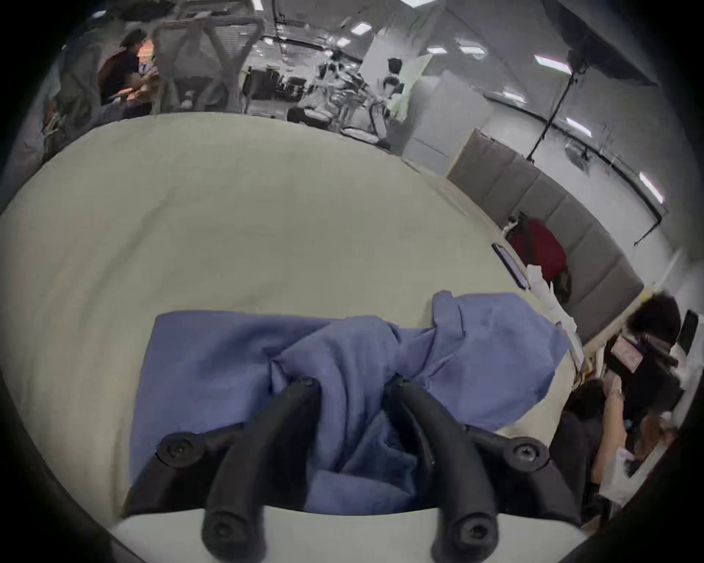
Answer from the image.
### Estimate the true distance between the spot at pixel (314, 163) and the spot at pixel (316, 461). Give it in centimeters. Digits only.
44

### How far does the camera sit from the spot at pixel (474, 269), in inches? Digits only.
13

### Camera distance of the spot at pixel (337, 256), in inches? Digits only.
8

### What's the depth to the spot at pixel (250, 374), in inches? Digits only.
4

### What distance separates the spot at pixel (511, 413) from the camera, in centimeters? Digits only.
12

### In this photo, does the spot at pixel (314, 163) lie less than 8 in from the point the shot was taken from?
no

